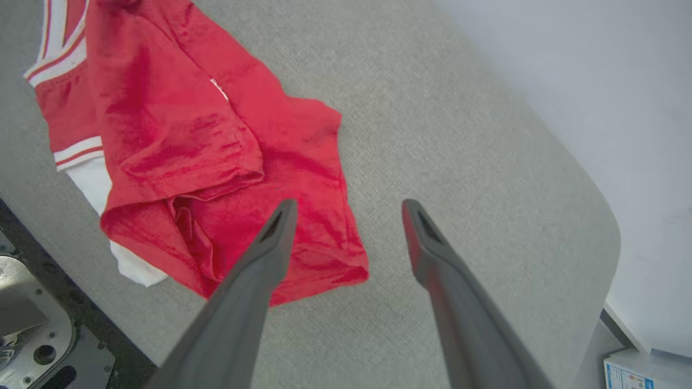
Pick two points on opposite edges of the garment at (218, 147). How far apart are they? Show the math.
Physical size ≈ 18.3 cm
Opposite edges: (104, 160), (336, 135)
Apparent size = √((336 − 104)² + (160 − 135)²) = 233 px
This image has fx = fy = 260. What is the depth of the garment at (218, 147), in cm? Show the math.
Distance from the camera = focal length × physical size ÷ apparent size = 260 × 18.3 ÷ 233 = 20.4 cm
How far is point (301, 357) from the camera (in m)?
0.228
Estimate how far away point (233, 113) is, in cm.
20.6
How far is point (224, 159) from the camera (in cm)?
20.3
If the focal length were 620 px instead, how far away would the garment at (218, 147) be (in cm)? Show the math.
Distance from the camera = focal length × physical size ÷ apparent size = 620 × 18.3 ÷ 233 = 48.7 cm
